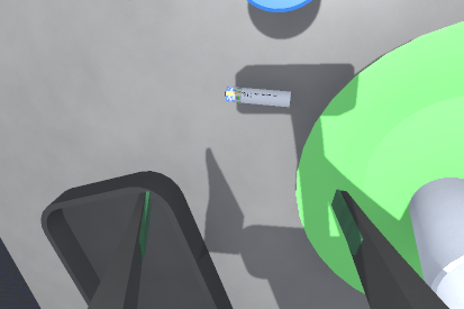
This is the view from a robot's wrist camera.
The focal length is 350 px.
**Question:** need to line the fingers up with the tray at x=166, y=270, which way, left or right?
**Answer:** Left, judging by the image.

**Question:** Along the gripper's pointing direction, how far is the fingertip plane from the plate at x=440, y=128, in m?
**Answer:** Still 0.083 m.

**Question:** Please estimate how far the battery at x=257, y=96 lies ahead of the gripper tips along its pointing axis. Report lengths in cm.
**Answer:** 11.2 cm from the fingertips.

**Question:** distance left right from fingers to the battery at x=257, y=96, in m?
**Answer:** For the battery at x=257, y=96: 0.024 m right.

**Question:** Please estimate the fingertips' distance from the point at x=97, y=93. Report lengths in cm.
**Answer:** Estimated at 18.6 cm.

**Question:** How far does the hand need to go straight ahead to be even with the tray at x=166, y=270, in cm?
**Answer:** Roughly 10.1 cm ahead of the tips.

